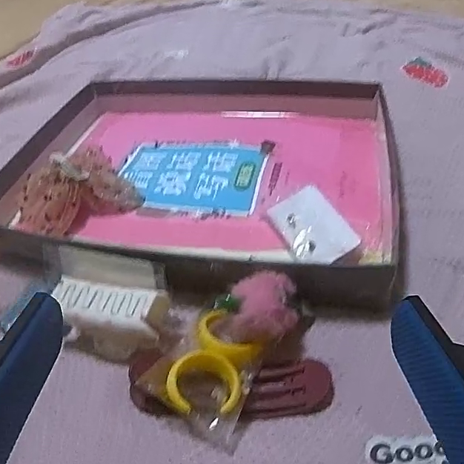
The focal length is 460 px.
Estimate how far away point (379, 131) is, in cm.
38.4
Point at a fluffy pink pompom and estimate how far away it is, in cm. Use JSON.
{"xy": [265, 316], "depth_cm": 22.4}
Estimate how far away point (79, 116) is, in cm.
45.5
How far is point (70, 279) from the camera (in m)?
0.26
